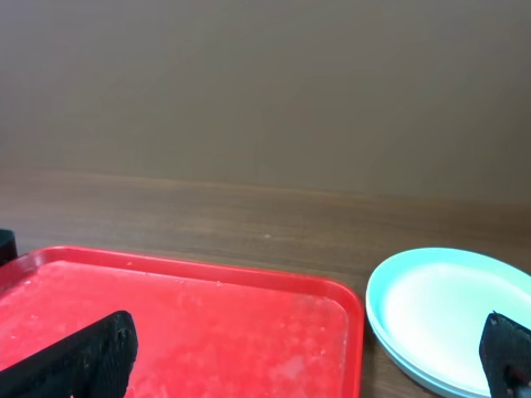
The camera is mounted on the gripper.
The planar move that aligns the end effector with the wet tray at x=251, y=332 is 2.2 inches left and 7.2 inches down.
To be level with the wet tray at x=251, y=332, the gripper must still advance 7.1 inches.
The gripper's remaining advance to be level with the plate at x=438, y=286 is 9.6 inches.
The plate at x=438, y=286 lies to the gripper's right.
